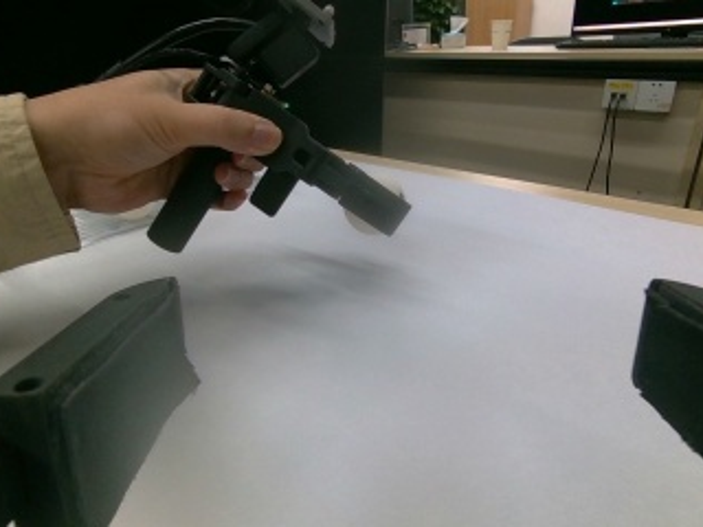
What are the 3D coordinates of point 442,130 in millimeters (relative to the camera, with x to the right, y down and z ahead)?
(338, -491, 1756)

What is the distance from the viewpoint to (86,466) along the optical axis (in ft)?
0.20

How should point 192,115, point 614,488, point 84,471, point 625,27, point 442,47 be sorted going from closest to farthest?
point 84,471, point 614,488, point 192,115, point 625,27, point 442,47

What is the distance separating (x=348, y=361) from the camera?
9.38 inches

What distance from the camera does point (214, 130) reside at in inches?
9.44

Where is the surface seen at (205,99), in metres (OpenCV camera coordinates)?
(-0.081, -0.091, 0.265)

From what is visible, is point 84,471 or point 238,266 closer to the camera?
point 84,471

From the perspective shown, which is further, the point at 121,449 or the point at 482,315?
the point at 482,315

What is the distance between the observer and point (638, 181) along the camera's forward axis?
135.4 cm

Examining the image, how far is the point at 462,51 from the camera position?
1.55 metres

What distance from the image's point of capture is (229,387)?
8.87 inches

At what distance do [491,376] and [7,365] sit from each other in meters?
0.24

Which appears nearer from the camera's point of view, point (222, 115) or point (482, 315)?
point (222, 115)

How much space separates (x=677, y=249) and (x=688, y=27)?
1.51 metres

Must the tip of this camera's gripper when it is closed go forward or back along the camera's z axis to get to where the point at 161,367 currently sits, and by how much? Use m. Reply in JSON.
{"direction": "back", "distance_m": 0.030}

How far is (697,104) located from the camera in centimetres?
120.1

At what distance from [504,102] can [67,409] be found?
1683 mm

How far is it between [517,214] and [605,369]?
0.685 ft

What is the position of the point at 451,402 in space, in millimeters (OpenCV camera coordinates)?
(44, 61, 208)

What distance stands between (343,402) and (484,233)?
8.30 inches

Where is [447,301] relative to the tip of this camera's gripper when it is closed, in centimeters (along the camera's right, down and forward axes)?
(4.5, 1.4, 17.1)

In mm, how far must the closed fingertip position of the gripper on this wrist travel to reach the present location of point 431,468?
96

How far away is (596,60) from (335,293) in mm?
1367

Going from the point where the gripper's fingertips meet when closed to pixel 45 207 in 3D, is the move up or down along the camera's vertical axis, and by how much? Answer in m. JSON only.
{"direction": "up", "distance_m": 0.036}

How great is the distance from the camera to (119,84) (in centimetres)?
25.1

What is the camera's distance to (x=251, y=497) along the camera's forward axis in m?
0.17

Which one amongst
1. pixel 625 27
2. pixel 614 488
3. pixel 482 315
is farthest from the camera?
pixel 625 27
